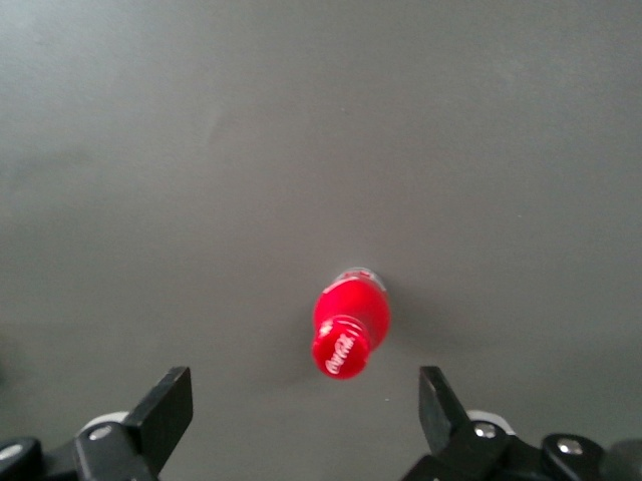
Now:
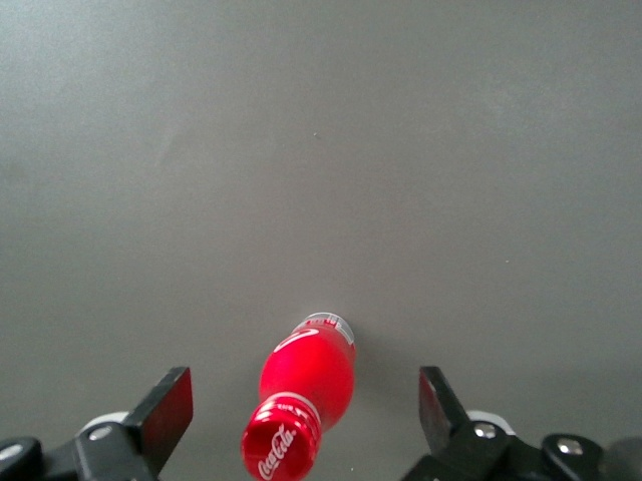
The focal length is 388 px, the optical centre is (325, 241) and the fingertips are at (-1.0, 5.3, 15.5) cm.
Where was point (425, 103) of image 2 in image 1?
[443, 75]
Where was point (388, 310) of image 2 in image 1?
[416, 263]
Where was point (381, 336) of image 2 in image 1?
[411, 286]
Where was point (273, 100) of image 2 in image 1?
[304, 80]
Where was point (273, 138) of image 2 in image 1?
[306, 115]
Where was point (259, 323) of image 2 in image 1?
[301, 278]
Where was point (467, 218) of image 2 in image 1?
[484, 179]
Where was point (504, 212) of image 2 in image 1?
[517, 173]
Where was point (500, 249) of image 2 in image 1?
[514, 206]
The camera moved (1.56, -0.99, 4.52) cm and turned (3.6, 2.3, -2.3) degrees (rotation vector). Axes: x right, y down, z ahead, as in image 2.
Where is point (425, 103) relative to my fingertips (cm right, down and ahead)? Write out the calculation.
In image 1: (443, 75)
Lens distortion: small
Without the rotation = (443, 75) rotated by (-3.6, -2.3, 2.3) degrees = (429, 109)
Disparity in y = 109 - 103 = 6 px, too small to triangulate
Estimated depth ≈ 32.9 cm
Right of the camera = (x - centre x) · depth / focal length = (425 - 325) · 32.9 / 388 = 8.5 cm
Down from the camera = (y - centre y) · depth / focal length = (103 - 241) · 32.9 / 388 = -11.7 cm
From the fingertips = (right, down, depth) - fingertips = (8.5, -11.7, 32.9) - (-1.0, 5.3, 15.5) = (9.5, -17.0, 17.4) cm
Between the fingers? no
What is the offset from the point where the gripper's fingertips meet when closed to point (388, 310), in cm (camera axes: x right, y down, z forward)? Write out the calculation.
In image 1: (416, 263)
Lens distortion: small
Without the rotation = (416, 263) rotated by (-3.6, -2.3, 2.3) degrees = (399, 291)
Disparity in y = 291 - 310 = -19 px
Pixels from centre = 291 - 241 = 50 px
Depth = (focal length · move down - pixels from centre · move ahead) / disparity = (388 · (-0.99) - 50 · 4.52) / (-19) = (-384.12 - 226) / (-19) = -610.12 / (-19) = 32.1 cm
Right of the camera = (x - centre x) · depth / focal length = (388 - 325) · 32.1 / 388 = 5.2 cm
Down from the camera = (y - centre y) · depth / focal length = (310 - 241) · 32.1 / 388 = 5.7 cm
From the fingertips = (right, down, depth) - fingertips = (5.2, 5.7, 32.1) - (-1.0, 5.3, 15.5) = (6.2, 0.4, 16.6) cm
Between the fingers? no
